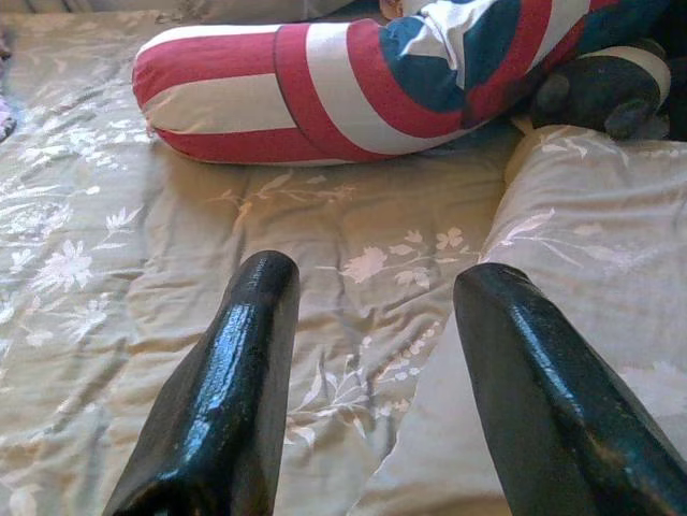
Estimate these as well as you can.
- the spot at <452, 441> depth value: 0.35 m.
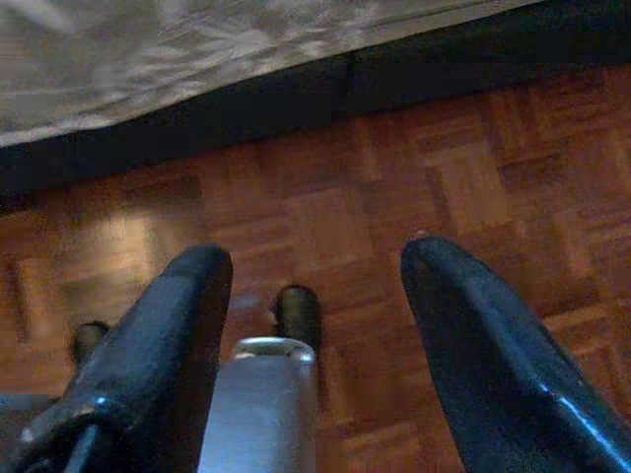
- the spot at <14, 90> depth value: 0.33 m.
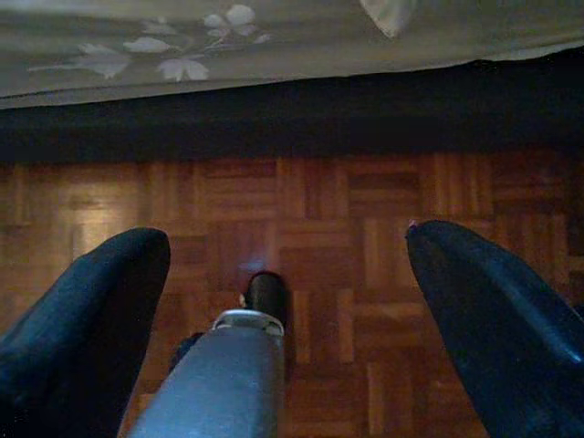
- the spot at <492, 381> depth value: 0.07 m.
